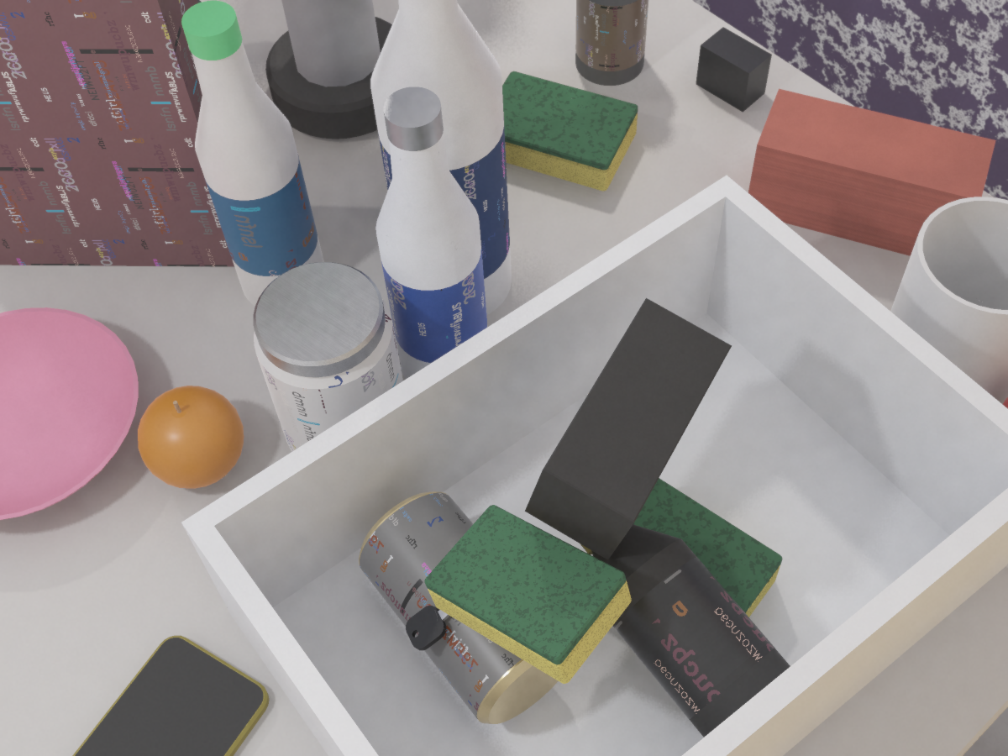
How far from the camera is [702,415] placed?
81.0 cm

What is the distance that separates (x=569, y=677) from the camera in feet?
2.011

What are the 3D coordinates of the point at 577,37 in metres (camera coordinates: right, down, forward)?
(0.057, -0.262, 0.969)

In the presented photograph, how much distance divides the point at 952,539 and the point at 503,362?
0.259 m

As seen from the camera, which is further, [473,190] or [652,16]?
[652,16]

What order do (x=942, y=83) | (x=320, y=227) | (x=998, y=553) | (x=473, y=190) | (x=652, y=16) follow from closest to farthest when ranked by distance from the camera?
(x=998, y=553) → (x=473, y=190) → (x=320, y=227) → (x=652, y=16) → (x=942, y=83)

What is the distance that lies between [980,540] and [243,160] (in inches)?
18.24

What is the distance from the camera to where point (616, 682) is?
0.713 meters

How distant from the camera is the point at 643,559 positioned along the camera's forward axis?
25.98 inches

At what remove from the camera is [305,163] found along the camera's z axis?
95.0 centimetres

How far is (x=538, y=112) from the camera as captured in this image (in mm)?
931

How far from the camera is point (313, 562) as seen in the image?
74.0 centimetres

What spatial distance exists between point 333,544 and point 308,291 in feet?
0.489

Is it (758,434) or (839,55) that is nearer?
(758,434)

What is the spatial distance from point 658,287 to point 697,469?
0.381ft

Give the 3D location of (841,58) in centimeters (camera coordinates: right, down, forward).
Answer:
(34.4, -32.6, 128.7)

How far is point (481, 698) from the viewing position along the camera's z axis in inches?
25.91

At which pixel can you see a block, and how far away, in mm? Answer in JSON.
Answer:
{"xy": [862, 170], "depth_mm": 834}
